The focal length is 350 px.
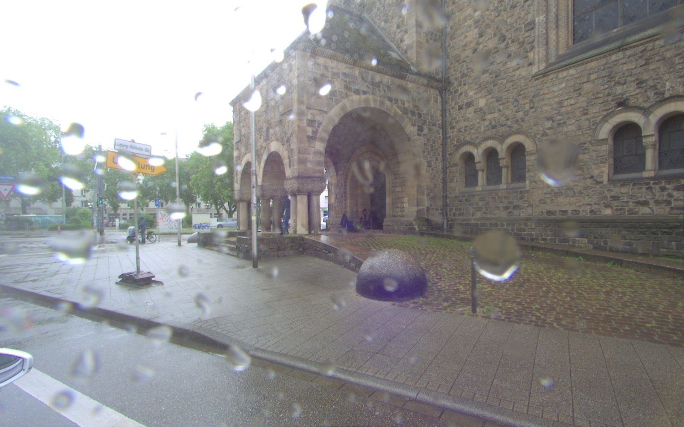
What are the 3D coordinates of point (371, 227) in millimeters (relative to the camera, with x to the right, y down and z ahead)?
(1469, 357, 17834)

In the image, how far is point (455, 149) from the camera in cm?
1479

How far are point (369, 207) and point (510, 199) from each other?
7352mm

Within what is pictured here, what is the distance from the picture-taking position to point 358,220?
18.3 m

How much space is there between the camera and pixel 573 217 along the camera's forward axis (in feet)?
36.3

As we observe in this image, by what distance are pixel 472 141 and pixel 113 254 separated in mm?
14883

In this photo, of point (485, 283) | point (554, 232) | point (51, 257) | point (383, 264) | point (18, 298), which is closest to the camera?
point (383, 264)

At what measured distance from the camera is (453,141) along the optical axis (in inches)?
588

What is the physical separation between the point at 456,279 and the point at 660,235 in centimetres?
667

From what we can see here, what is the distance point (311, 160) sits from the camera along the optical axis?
11632 millimetres

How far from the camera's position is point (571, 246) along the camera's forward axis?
9.36 meters

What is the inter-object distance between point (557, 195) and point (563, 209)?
1.60ft

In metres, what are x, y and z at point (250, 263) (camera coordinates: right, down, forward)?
(-2.60, 1.18, 9.88)

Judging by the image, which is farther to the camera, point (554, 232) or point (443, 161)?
point (443, 161)

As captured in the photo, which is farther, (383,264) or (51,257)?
(51,257)

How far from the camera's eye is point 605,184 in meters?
10.4

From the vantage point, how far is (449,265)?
822 cm

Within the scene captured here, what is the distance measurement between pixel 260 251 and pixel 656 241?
10.9m

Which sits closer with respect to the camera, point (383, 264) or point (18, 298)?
point (383, 264)

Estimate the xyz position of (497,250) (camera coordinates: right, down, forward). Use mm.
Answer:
(4618, 881, 10402)

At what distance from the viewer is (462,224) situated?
14404 millimetres

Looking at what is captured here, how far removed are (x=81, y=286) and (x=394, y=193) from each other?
37.9 ft

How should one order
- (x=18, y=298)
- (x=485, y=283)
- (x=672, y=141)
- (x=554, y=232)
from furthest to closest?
(x=554, y=232) > (x=672, y=141) > (x=18, y=298) > (x=485, y=283)
